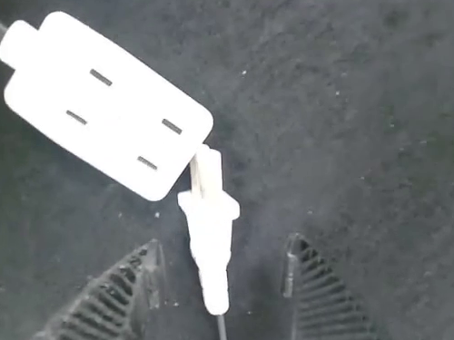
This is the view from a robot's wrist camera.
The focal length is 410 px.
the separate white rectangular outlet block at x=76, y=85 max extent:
5.4 cm
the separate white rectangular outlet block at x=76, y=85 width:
2.9 cm
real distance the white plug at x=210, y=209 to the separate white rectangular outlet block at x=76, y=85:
5.2 cm
